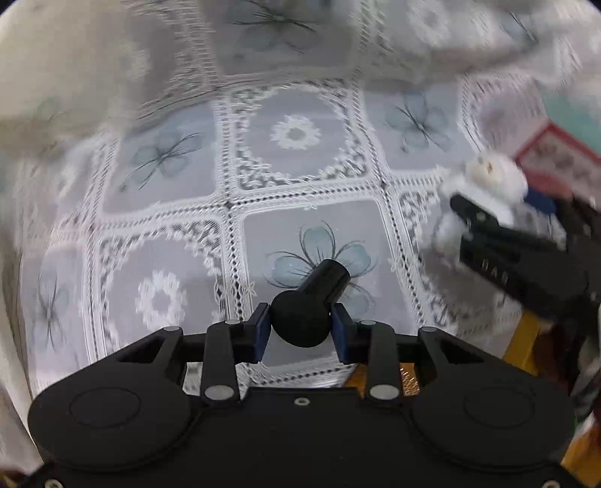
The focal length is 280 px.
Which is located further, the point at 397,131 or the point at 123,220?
the point at 397,131

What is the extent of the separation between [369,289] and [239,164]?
14.0 centimetres

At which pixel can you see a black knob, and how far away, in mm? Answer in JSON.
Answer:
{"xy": [306, 308], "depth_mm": 134}

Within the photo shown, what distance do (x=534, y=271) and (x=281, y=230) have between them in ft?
0.529

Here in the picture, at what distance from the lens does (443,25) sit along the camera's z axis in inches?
6.36

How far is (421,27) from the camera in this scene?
16.5 cm

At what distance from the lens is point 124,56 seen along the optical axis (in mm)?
149

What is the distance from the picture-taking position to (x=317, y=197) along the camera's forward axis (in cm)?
20.6

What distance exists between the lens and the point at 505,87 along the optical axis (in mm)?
193

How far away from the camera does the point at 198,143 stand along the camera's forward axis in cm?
22.6

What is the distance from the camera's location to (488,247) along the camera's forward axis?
127mm

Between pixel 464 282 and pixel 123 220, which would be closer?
pixel 464 282

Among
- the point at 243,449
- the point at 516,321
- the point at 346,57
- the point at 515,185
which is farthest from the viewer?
the point at 346,57

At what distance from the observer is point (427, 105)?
0.235 meters

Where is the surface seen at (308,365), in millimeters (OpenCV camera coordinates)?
(4, 74, 163)

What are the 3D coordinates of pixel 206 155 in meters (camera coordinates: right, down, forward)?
(-0.082, -0.077, 0.221)

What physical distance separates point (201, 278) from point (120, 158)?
161 millimetres

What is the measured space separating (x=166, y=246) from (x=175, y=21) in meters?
0.173
